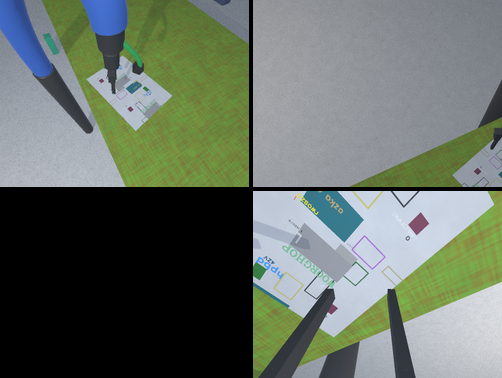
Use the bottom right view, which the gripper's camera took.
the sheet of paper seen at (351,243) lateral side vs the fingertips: Left.
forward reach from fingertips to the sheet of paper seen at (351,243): 5.7 centimetres.
